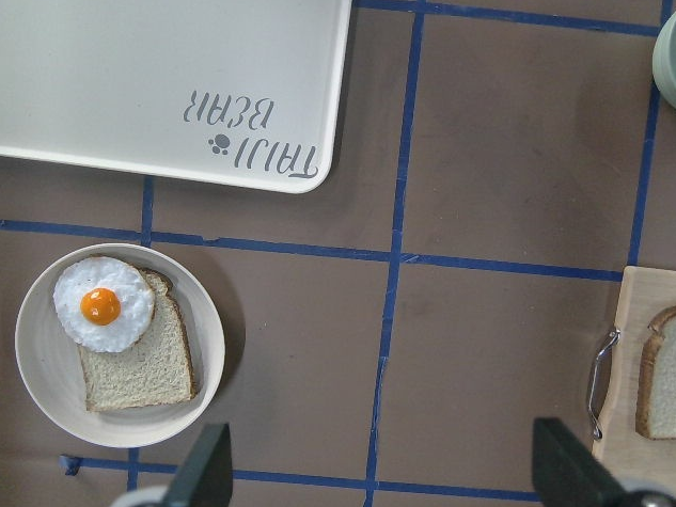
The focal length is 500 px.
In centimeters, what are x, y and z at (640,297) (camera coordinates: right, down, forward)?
(29.5, 4.3, 48.1)

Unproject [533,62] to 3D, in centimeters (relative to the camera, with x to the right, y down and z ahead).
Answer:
(18.6, -18.2, 47.1)

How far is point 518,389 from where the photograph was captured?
505 millimetres

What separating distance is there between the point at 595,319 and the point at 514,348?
0.284 ft

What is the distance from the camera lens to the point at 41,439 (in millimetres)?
507

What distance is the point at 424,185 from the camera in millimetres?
483

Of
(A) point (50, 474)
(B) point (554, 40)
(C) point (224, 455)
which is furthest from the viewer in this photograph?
(A) point (50, 474)

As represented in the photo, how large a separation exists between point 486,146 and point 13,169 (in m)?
0.46

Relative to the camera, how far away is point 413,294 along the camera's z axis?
19.47 inches

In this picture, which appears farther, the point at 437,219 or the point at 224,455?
the point at 437,219

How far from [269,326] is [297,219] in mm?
110

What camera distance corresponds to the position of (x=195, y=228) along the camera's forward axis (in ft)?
1.59

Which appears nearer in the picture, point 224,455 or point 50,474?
point 224,455

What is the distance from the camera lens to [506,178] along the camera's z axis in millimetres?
483

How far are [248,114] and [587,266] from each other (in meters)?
0.36

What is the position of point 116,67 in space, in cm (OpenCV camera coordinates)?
(-20.8, -17.5, 46.8)

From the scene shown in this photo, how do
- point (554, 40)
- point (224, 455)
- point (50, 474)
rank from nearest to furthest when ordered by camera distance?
1. point (224, 455)
2. point (554, 40)
3. point (50, 474)

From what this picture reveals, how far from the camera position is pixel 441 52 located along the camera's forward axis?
1.540 ft

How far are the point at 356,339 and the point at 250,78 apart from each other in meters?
0.27

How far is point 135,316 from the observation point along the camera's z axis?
466mm

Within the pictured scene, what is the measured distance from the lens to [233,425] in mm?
506

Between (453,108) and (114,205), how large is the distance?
1.114 ft
